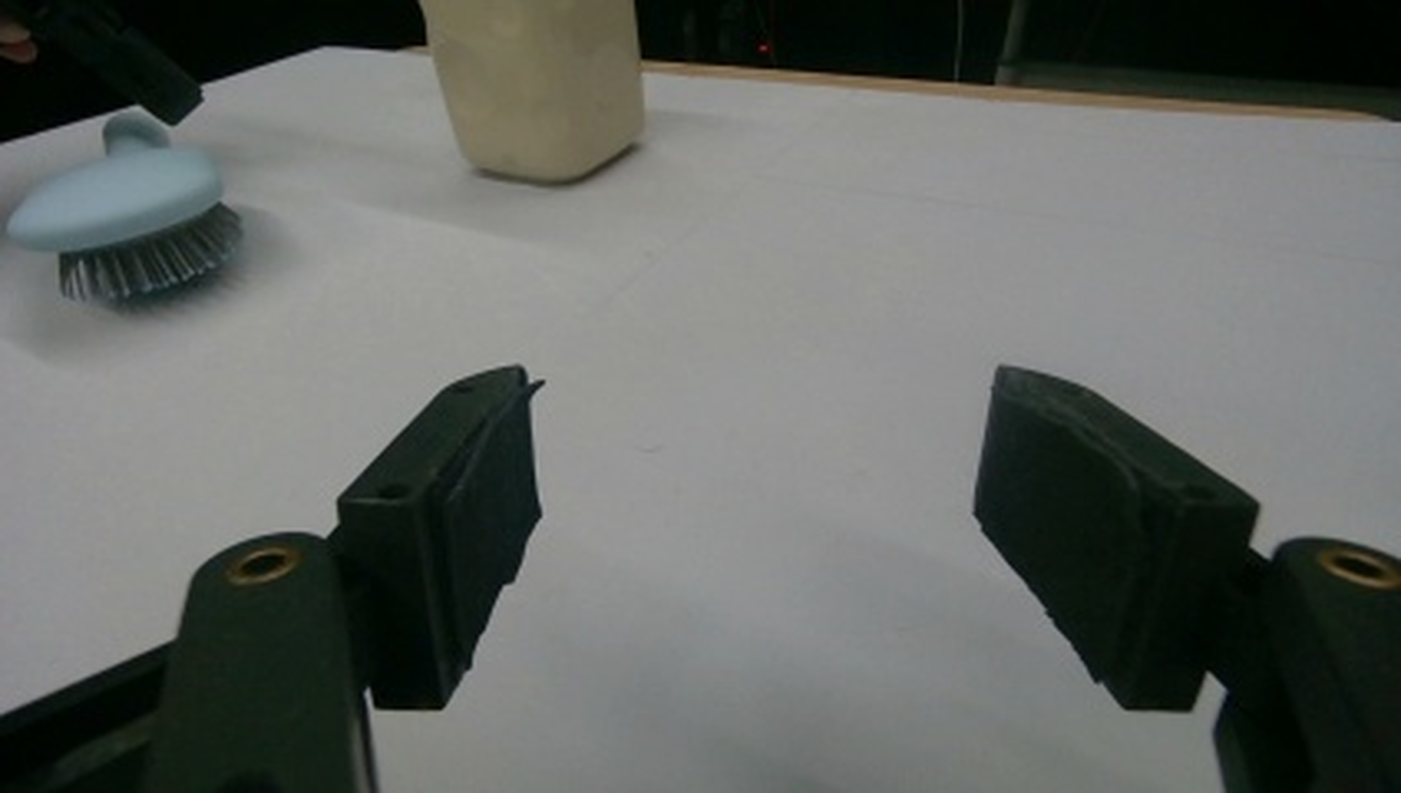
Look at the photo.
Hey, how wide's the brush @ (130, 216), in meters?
0.075m
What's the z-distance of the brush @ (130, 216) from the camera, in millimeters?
250mm
